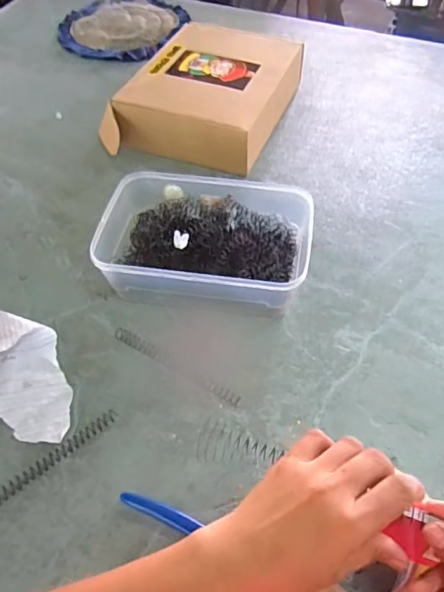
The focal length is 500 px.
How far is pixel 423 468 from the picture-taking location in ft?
1.458

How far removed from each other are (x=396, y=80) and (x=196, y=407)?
2.397 ft

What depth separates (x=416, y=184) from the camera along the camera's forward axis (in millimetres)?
703

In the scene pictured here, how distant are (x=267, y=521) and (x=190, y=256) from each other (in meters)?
0.345

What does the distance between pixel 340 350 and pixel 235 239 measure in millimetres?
171

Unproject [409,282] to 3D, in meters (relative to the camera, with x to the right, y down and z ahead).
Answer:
(0.225, -0.016, 0.584)

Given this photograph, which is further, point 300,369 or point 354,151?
point 354,151

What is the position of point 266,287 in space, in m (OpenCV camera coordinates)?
(0.048, -0.008, 0.529)

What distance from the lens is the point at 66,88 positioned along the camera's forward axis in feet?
2.951

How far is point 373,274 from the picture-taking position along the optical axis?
59.5 centimetres

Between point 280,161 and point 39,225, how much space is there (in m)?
0.352

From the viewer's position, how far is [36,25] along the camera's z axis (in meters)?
1.075

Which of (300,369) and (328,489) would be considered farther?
(300,369)

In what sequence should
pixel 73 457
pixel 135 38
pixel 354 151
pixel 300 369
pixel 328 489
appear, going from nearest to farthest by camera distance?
pixel 328 489 → pixel 73 457 → pixel 300 369 → pixel 354 151 → pixel 135 38

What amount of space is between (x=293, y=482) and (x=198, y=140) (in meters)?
0.522

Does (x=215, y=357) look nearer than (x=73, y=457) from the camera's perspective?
No

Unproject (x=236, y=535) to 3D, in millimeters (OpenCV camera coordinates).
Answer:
(9, 135, 276)

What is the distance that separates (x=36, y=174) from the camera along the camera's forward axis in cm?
74.8

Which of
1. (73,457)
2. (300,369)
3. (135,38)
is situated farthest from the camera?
(135,38)

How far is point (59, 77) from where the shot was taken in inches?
36.46

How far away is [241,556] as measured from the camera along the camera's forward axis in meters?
0.268

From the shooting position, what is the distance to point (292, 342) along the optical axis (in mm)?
538

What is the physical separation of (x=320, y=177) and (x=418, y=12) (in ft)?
5.685
